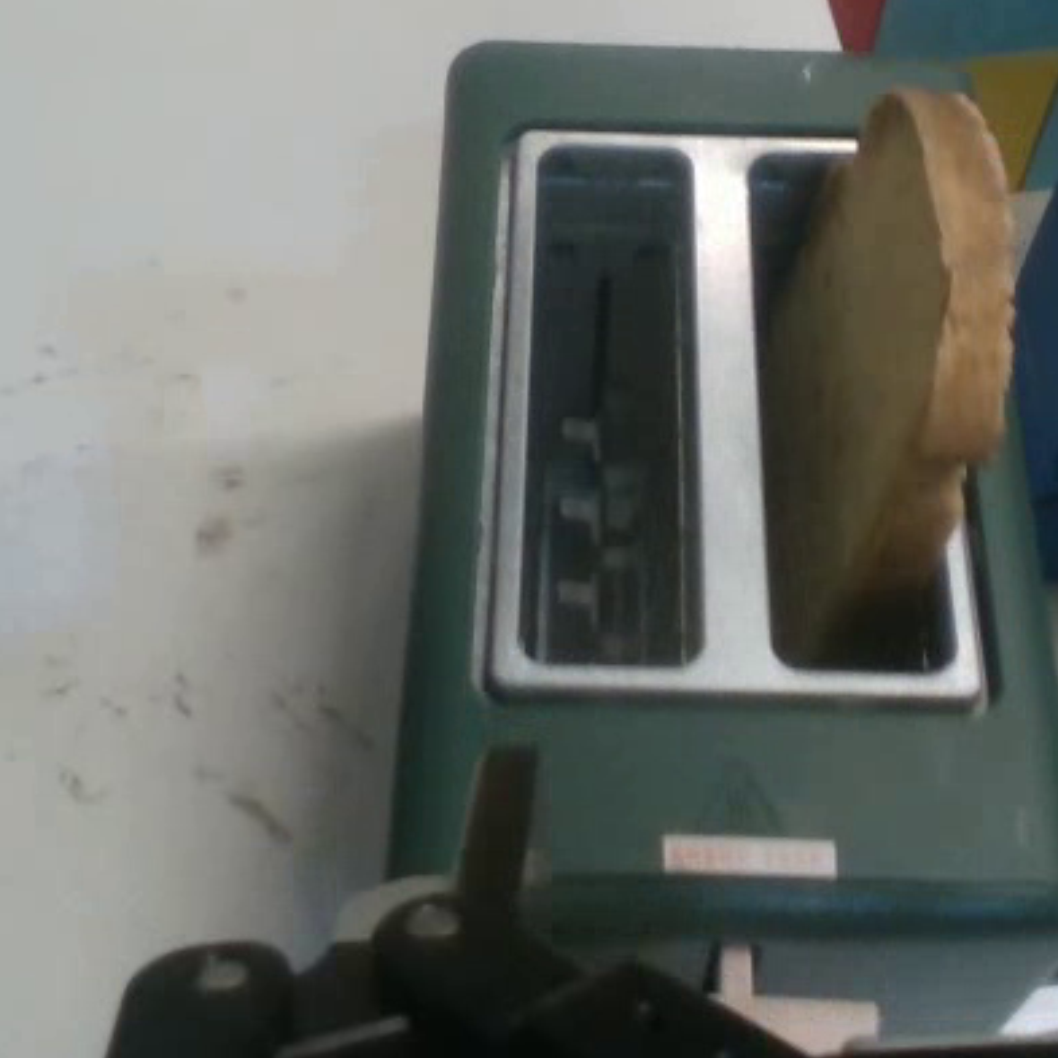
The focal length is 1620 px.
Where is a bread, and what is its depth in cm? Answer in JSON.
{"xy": [892, 327], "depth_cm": 31.7}
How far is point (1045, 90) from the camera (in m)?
1.192
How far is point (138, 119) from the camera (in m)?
0.573
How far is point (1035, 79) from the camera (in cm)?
118.3
